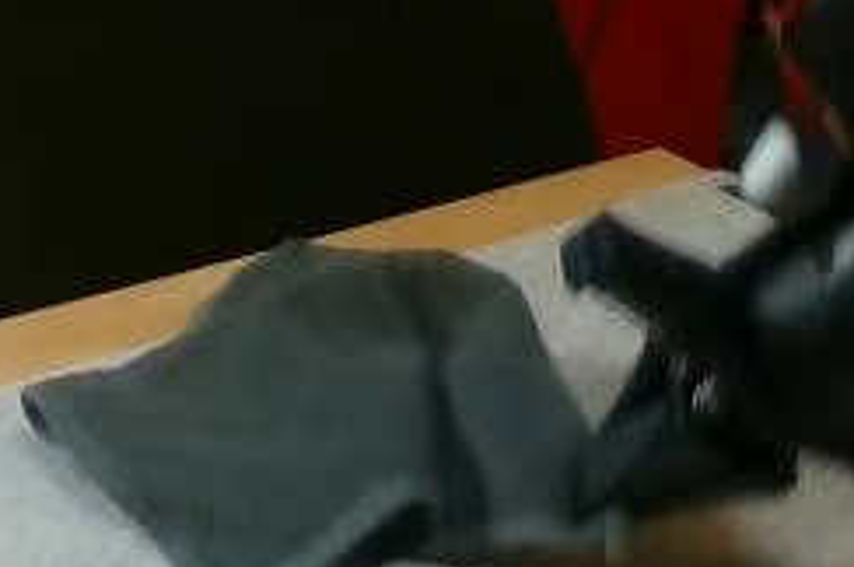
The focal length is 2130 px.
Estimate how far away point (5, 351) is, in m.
0.818
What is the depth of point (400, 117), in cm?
164.5
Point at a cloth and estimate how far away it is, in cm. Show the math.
Location: (362, 411)
Edges: (79, 465), (553, 373)
Size in the image = sqrt((553 - 79)^2 + (465 - 373)^2) = 483 px
True size: about 16.8 cm
Distance = focal length * true size / size in the image = 2130 * 16.8 / 483 = 74.1 cm
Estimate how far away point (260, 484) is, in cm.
71.7
